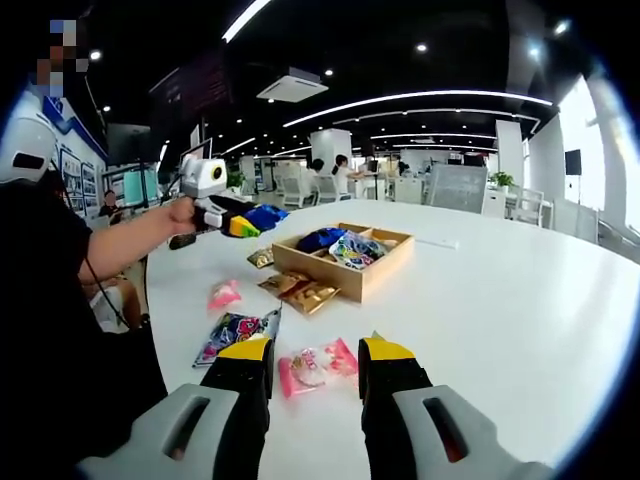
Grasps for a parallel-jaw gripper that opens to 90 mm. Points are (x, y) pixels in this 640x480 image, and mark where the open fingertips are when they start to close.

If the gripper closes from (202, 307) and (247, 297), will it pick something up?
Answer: Yes

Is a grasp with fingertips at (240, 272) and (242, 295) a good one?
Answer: No

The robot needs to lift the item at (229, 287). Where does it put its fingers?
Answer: [[203, 304], [244, 292]]

